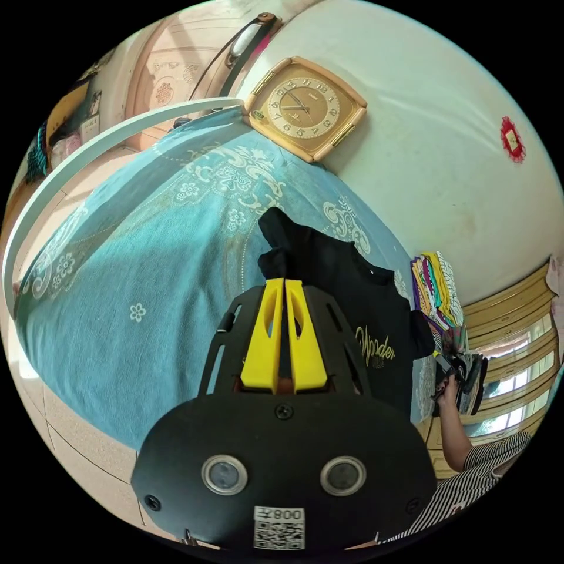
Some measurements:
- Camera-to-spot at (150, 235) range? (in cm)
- approximately 24.2 centimetres
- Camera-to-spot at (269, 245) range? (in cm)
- approximately 38.8 centimetres
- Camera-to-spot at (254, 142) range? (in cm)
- approximately 51.8 centimetres
